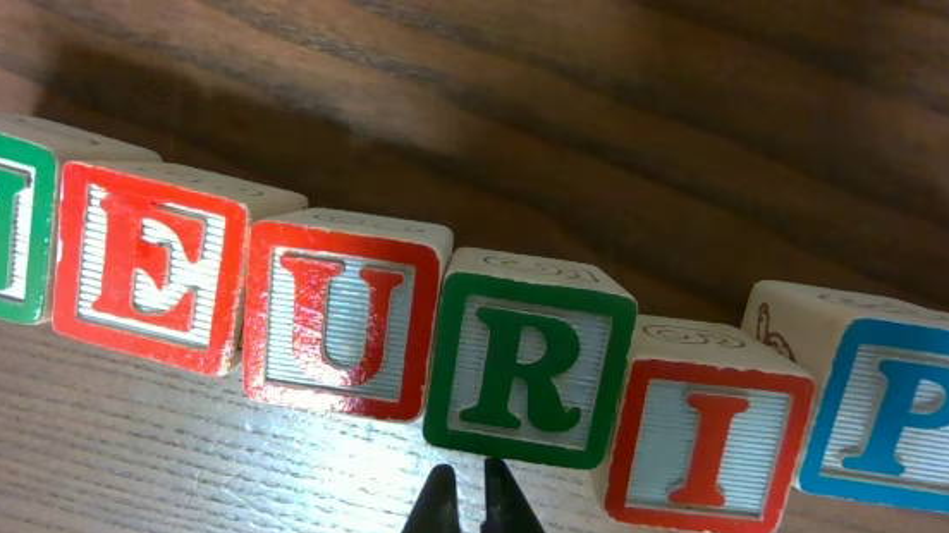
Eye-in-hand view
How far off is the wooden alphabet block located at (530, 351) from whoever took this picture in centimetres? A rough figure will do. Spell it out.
nine centimetres
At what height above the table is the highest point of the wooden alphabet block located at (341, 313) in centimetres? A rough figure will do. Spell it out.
three centimetres
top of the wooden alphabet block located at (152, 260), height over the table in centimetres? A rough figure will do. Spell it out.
three centimetres
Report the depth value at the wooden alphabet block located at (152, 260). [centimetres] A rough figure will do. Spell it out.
nine centimetres
